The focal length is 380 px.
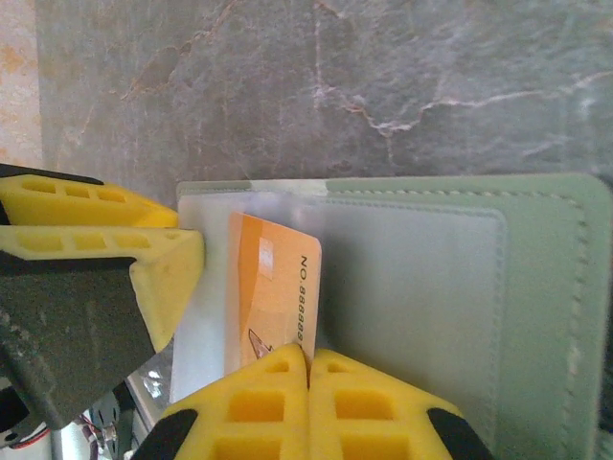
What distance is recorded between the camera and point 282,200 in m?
0.11

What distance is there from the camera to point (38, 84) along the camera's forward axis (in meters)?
0.44

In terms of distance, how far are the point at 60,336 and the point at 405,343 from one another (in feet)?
0.29

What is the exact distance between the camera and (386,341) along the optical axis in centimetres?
9.3

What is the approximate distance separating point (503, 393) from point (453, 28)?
0.244ft

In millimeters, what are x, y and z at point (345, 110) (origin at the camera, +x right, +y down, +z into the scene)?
(9, -31, 98)

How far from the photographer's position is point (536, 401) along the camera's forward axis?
70mm

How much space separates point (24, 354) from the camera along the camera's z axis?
0.304 ft

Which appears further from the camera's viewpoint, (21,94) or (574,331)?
(21,94)

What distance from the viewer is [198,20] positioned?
0.15m

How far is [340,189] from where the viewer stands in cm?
10.2

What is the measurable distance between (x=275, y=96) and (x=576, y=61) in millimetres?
81

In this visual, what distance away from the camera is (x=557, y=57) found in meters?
0.06

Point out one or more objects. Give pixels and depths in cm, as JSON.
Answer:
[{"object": "green inner panel", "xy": [450, 287], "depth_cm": 8.1}, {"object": "gold-orange credit card", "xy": [273, 283], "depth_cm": 10.2}]

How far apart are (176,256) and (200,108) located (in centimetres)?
6.9

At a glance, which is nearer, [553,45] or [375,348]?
[553,45]

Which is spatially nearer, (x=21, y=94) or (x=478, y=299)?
(x=478, y=299)

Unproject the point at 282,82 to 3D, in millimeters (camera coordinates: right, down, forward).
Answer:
(-9, -45, 116)
